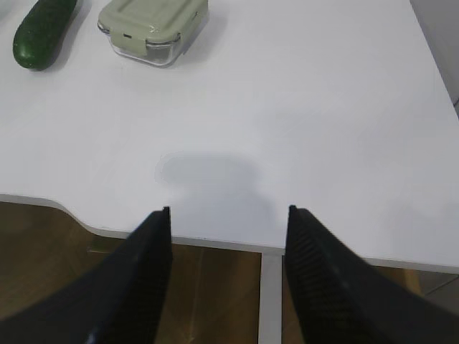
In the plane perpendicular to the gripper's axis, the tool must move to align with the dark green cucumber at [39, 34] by 0.22 meters to the left and 0.03 meters up.
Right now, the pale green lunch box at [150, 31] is 0.34 meters from the gripper tips.
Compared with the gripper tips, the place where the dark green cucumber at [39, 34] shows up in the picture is higher.
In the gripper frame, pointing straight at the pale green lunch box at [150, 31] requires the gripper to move up.
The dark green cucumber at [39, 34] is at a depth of 0.42 meters.
